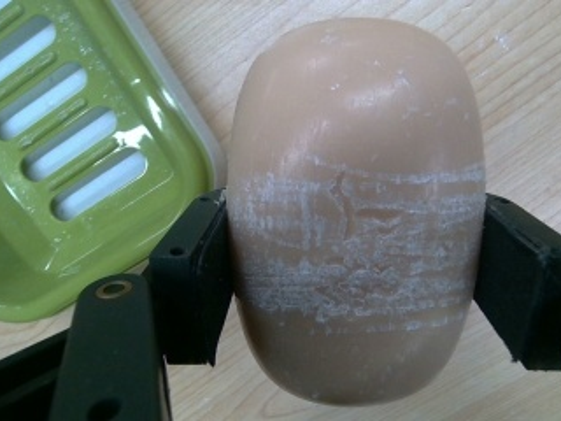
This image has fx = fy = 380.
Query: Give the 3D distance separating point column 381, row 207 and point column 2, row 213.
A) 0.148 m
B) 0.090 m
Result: A
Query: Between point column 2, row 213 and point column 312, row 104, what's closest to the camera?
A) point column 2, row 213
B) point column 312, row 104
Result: B
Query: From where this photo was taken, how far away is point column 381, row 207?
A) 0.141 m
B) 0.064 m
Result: B
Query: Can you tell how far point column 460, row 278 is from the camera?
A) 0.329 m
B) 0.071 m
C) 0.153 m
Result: B
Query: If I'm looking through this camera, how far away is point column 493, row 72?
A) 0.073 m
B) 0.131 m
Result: B
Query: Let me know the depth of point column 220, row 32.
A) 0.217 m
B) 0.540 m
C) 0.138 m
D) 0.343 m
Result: C
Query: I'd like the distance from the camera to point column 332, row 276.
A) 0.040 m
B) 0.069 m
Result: B
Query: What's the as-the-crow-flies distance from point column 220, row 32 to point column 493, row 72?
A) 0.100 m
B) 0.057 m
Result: A
